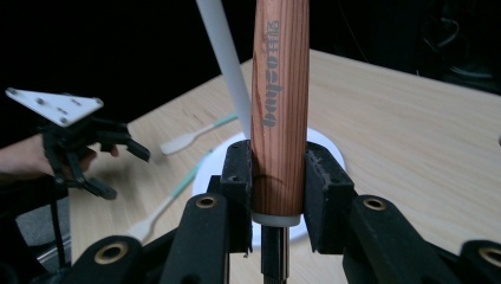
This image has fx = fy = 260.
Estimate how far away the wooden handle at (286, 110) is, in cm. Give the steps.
Physical span ≈ 1.9 cm
Edge pixels: (252, 110), (306, 111)
Span in the image = √((306 - 252)² + (111 - 110)²) = 54 px
Distance from the camera = focal length × physical span / span in the image = 260 × 1.9 / 54 = 9.1 cm
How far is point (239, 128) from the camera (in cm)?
45.8
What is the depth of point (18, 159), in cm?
34.9
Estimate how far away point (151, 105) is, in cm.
115.8
